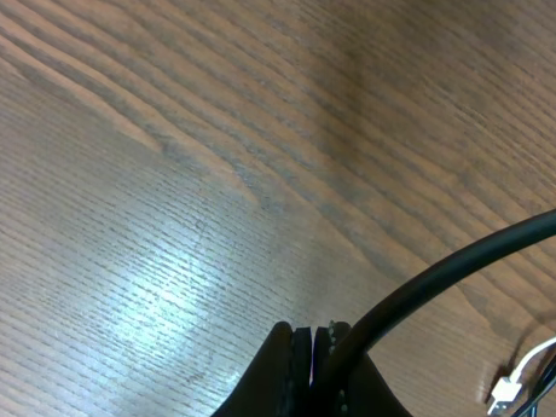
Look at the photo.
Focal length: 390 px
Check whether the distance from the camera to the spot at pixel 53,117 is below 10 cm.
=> No.
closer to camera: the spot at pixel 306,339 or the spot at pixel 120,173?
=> Between the spot at pixel 306,339 and the spot at pixel 120,173, the one that comes first in depth is the spot at pixel 306,339.
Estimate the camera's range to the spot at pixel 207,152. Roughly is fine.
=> The spot at pixel 207,152 sits 22 cm from the camera.
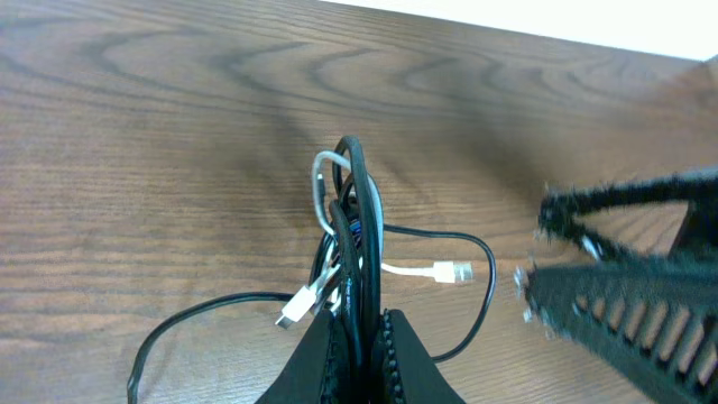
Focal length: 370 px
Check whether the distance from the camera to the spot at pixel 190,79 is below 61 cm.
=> Yes.
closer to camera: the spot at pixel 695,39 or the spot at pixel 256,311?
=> Between the spot at pixel 695,39 and the spot at pixel 256,311, the one that comes first in depth is the spot at pixel 256,311.
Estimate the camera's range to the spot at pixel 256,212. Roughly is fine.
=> The spot at pixel 256,212 sits 34 cm from the camera.
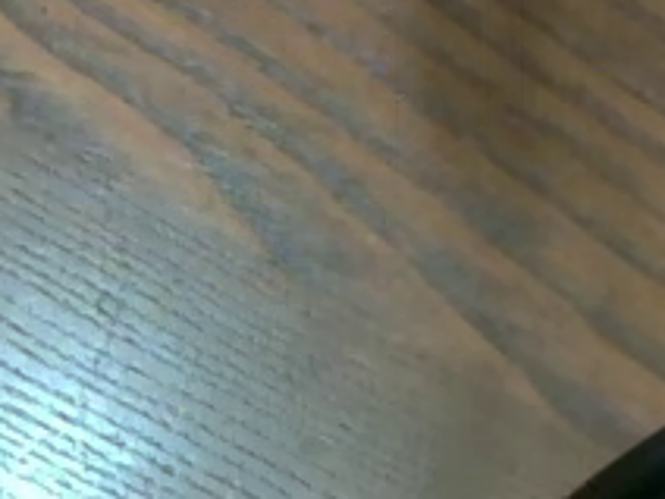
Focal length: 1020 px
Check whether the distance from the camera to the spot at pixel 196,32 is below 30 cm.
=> Yes.
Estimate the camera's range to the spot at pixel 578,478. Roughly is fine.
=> The spot at pixel 578,478 sits 23 cm from the camera.
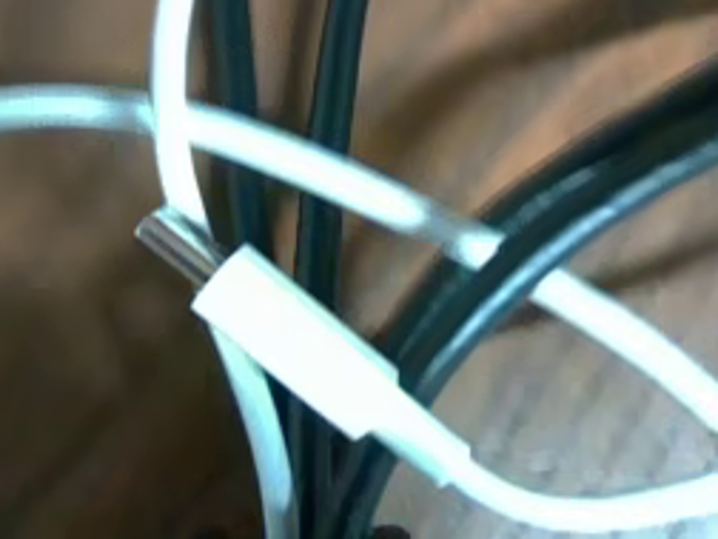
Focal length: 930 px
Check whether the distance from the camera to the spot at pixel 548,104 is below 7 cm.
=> No.
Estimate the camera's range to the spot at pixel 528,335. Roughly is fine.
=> The spot at pixel 528,335 sits 11 cm from the camera.
